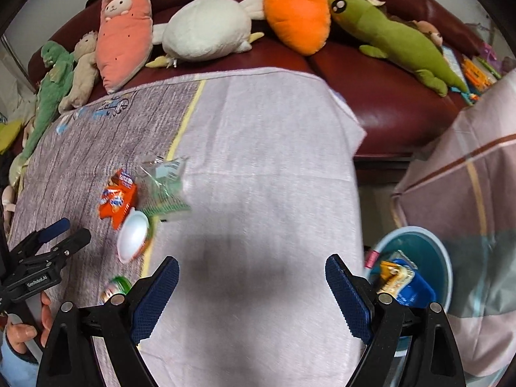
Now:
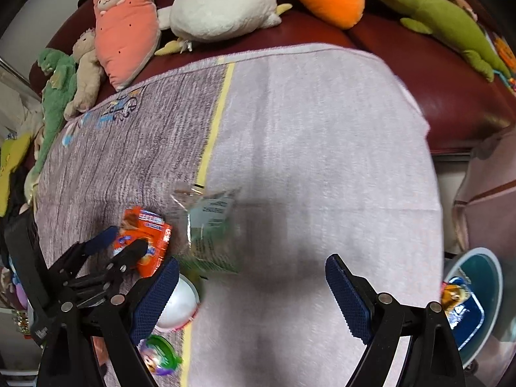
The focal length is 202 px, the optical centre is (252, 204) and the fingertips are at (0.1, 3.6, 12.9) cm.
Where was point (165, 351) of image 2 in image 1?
[124, 286]
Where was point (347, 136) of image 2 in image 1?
[275, 130]
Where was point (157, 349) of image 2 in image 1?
[118, 284]
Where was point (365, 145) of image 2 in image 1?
[287, 135]
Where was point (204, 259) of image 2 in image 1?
[164, 205]
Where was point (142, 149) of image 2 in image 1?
[129, 137]
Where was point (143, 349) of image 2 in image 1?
[107, 285]
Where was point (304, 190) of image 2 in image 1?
[238, 162]
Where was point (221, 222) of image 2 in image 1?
[176, 177]
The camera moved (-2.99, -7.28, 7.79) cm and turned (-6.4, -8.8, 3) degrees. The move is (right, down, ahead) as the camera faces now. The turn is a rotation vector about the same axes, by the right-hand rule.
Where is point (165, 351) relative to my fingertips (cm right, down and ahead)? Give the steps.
In image 1: (124, 286)
Lens distortion: too large to triangulate
Depth ≈ 16.4 cm
Right of the camera ≈ -9.6 cm
Down from the camera ≈ 16.3 cm
Offset = (right, down, depth) - fingertips = (-9.6, 16.3, 16.4) - (0.1, 3.6, 12.9) = (-9.7, 12.7, 3.5) cm
Would closing now pinch that exact spot? no
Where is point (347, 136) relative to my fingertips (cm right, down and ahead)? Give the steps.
In image 1: (275, 130)
Lens distortion: too large to triangulate
Depth ≈ 18.5 cm
Right of the camera ≈ 9.9 cm
Down from the camera ≈ -7.0 cm
Offset = (right, down, depth) - fingertips = (9.9, -7.0, 18.5) - (0.1, 3.6, 12.9) = (9.8, -10.6, 5.6) cm
Would closing now pinch that exact spot? no
